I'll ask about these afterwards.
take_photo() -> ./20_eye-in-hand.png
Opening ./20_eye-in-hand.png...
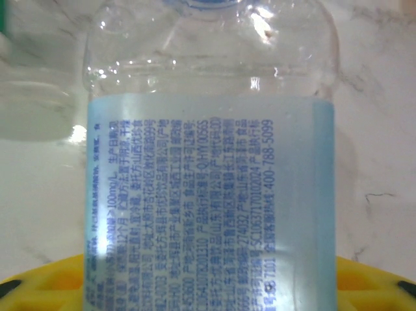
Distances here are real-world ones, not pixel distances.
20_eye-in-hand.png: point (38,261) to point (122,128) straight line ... 100mm
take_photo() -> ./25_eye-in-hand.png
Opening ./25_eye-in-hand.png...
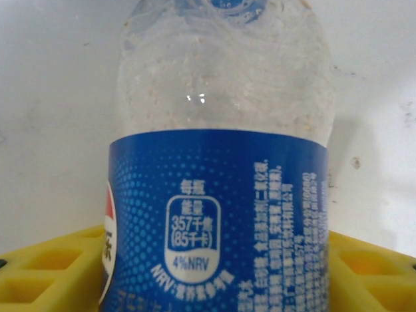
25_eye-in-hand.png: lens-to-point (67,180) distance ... 94mm
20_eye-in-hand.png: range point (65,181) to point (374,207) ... 145mm
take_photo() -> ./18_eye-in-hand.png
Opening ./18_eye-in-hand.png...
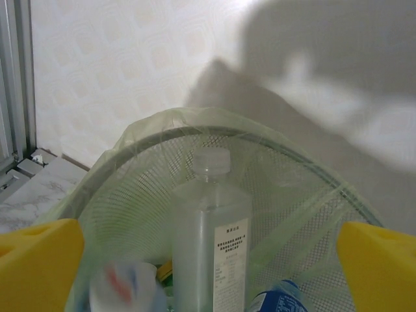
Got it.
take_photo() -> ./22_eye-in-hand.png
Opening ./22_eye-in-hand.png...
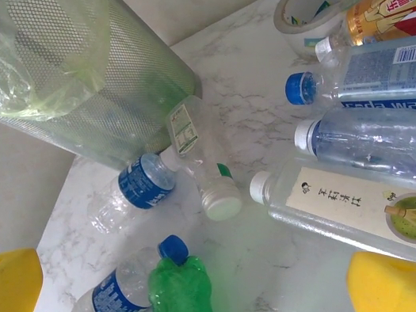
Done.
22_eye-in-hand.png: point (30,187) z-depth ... 710mm
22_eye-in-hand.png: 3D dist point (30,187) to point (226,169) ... 579mm
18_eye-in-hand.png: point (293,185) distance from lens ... 251mm
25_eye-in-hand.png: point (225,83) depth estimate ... 66mm
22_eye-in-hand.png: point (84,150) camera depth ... 431mm
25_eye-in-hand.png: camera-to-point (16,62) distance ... 95mm
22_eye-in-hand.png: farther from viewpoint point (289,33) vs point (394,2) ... point (289,33)
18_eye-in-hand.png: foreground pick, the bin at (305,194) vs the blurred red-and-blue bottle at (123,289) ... the blurred red-and-blue bottle
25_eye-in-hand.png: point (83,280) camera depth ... 62mm
